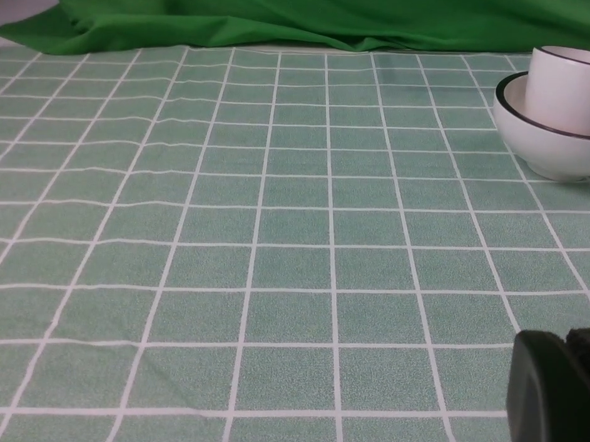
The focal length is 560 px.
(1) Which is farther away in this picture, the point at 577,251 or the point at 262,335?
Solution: the point at 577,251
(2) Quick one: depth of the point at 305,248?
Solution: 34.4 cm
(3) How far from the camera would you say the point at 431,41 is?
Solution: 59.5 cm
